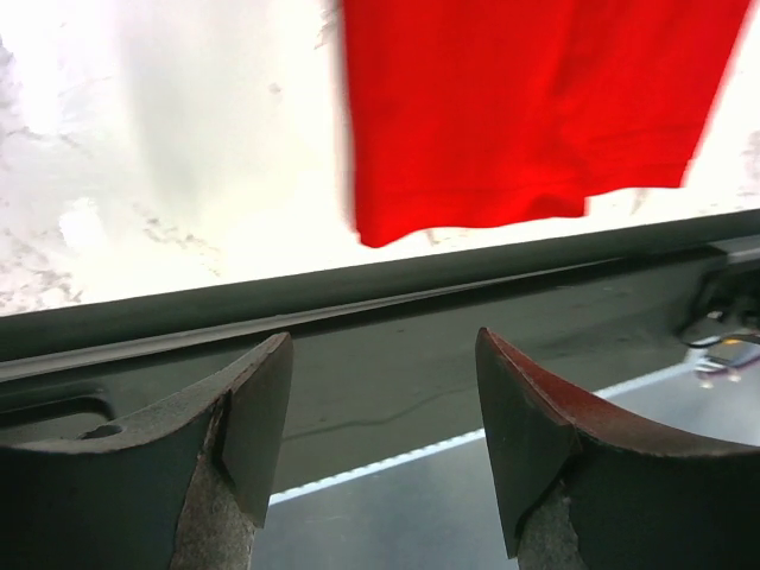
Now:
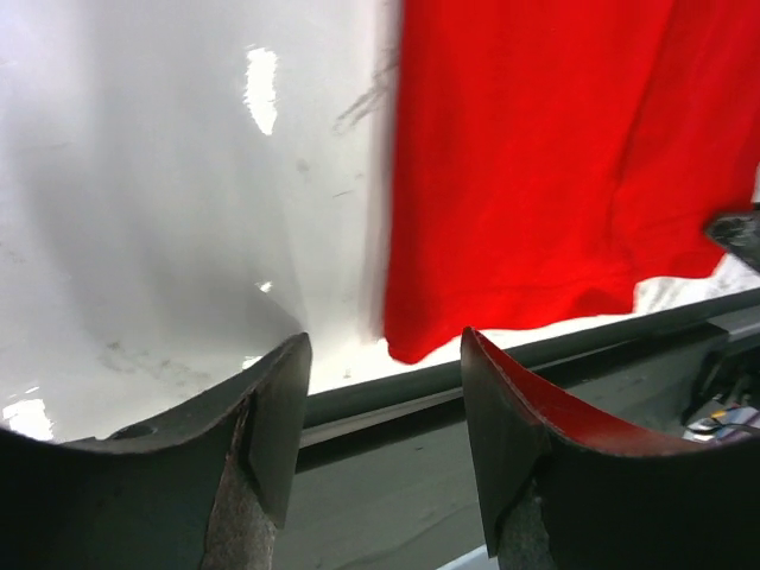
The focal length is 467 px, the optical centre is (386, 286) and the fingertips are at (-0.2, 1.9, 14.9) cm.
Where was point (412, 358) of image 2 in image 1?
[377, 243]
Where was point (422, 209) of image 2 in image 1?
[373, 121]
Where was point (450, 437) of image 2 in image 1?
[429, 325]
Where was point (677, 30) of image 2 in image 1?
out of view
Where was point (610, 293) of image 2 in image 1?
[563, 198]
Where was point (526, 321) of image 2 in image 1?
[481, 220]
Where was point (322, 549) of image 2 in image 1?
[321, 407]
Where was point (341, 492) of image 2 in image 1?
[332, 361]
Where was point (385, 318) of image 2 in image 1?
[354, 212]
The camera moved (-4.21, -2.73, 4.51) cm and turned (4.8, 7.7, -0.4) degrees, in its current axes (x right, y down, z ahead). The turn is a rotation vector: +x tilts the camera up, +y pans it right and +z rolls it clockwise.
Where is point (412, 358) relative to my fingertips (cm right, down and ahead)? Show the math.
In image 1: (377, 243)
Lens distortion: small
Corrected for the turn = (377, 243) rotated by (-4.8, -7.7, 0.4) degrees = (314, 282)
Shift in x = 314 − 412 = -98 px
Pixels from centre = 314 − 386 = -72 px
Depth = (focal length × move right − pixels from centre × move ahead) / shift = (467 × (-4.21) − (-72) × 4.51) / (-98) = (-1966.07 − (-324.72)) / (-98) = -1641.35 / (-98) = 16.7 cm
Right of the camera = (x − centre x) × depth / focal length = (412 − 386) × 16.7 / 467 = 0.9 cm
Down from the camera = (y − centre y) × depth / focal length = (358 − 286) × 16.7 / 467 = 2.6 cm
Offset = (right, down, depth) − fingertips = (0.9, 2.6, 16.7) − (-0.2, 1.9, 14.9) = (1.1, 0.7, 1.8) cm
Between the fingers? no
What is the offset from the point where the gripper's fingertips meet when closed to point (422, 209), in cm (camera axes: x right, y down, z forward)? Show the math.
In image 1: (373, 121)
Lens distortion: small
Corrected for the turn = (373, 121) rotated by (-4.8, -7.7, 0.4) degrees = (312, 162)
Shift in x = 312 − 422 = -110 px
Pixels from centre = 312 − 386 = -74 px
Depth = (focal length × move right − pixels from centre × move ahead) / shift = (467 × (-4.21) − (-74) × 4.51) / (-110) = (-1966.07 − (-333.74)) / (-110) = -1632.33 / (-110) = 14.8 cm
Right of the camera = (x − centre x) × depth / focal length = (422 − 386) × 14.8 / 467 = 1.1 cm
Down from the camera = (y − centre y) × depth / focal length = (209 − 286) × 14.8 / 467 = -2.4 cm
Offset = (right, down, depth) − fingertips = (1.1, -2.4, 14.8) − (-0.2, 1.9, 14.9) = (1.3, -4.3, -0.1) cm
Between the fingers? no
